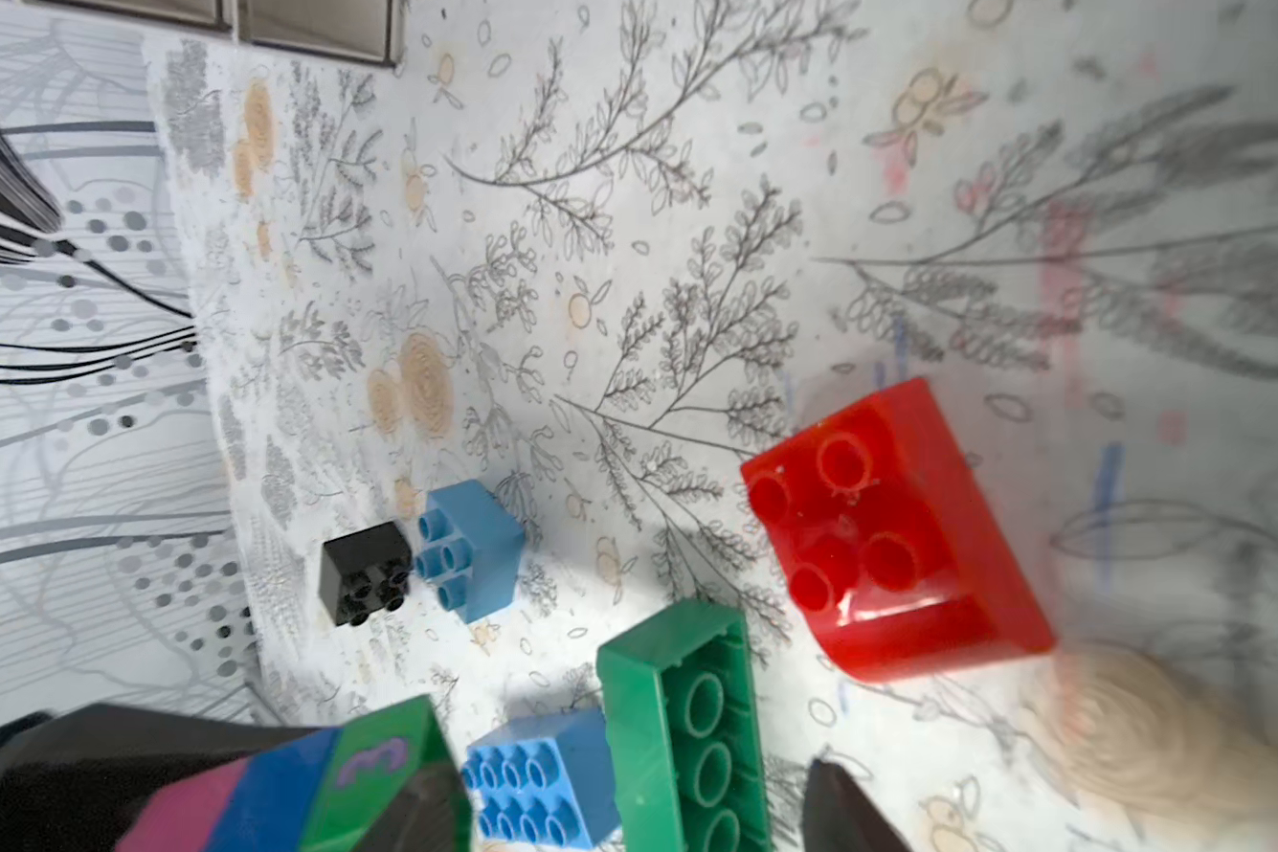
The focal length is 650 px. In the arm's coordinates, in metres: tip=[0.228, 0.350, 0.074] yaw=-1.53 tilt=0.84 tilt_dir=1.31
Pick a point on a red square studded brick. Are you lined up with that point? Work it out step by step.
Red square studded brick: pixel (890, 533)
Spot straight below the gripper: (845, 640)
Offset right in the picture ≈ 0.018 m
Offset up in the picture ≈ 0.033 m
Picture right, in the arm's axes = (cos(yaw), sin(yaw)) = (cos(-1.53), sin(-1.53)) = (0.041, -0.999)
Picture up, in the arm's axes = (-sin(yaw), cos(yaw)) = (0.999, 0.041)
Move = offset right * picture right + offset up * picture up = 0.018 * (0.041, -0.999) + 0.033 * (0.999, 0.041) = (0.034, -0.017) m
New position = tip + move = (0.228, 0.350) + (0.034, -0.017) = (0.262, 0.333) m
Length of the move = sqrt(0.034^2 + (-0.017)^2) = 0.038 m
Lined up (within 0.02 m)? 0.038 >= 0.02, so no
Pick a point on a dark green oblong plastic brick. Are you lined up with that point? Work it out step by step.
Dark green oblong plastic brick: pixel (685, 753)
Spot straight below the gripper: (845, 640)
Offset right in the picture ≈ -0.023 m
Offset up in the picture ≈ -0.027 m
Picture right, in the arm's axes = (cos(yaw), sin(yaw)) = (cos(-1.53), sin(-1.53)) = (0.041, -0.999)
Picture up, in the arm's axes = (-sin(yaw), cos(yaw)) = (0.999, 0.041)
Move = offset right * picture right + offset up * picture up = -0.023 * (0.041, -0.999) + (-0.027) * (0.999, 0.041) = (-0.028, 0.022) m
New position = tip + move = (0.228, 0.350) + (-0.028, 0.022) = (0.200, 0.372) m
Length of the move = sqrt((-0.028)^2 + 0.022^2) = 0.036 m
Lined up (within 0.02 m)? 0.036 >= 0.02, so no
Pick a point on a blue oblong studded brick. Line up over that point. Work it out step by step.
Blue oblong studded brick: pixel (543, 776)
Spot straight below the gripper: (845, 640)
Offset right in the picture ≈ -0.077 m
Offset up in the picture ≈ -0.066 m
Picture right, in the arm's axes = (cos(yaw), sin(yaw)) = (cos(-1.53), sin(-1.53)) = (0.041, -0.999)
Picture up, in the arm's axes = (-sin(yaw), cos(yaw)) = (0.999, 0.041)
Move = offset right * picture right + offset up * picture up = -0.077 * (0.041, -0.999) + (-0.066) * (0.999, 0.041) = (-0.069, 0.074) m
New position = tip + move = (0.228, 0.350) + (-0.069, 0.074) = (0.159, 0.424) m
Length of the move = sqrt((-0.069)^2 + 0.074^2) = 0.101 m
Lined up to begin with (within 0.02 m)? 0.101 >= 0.02, so no
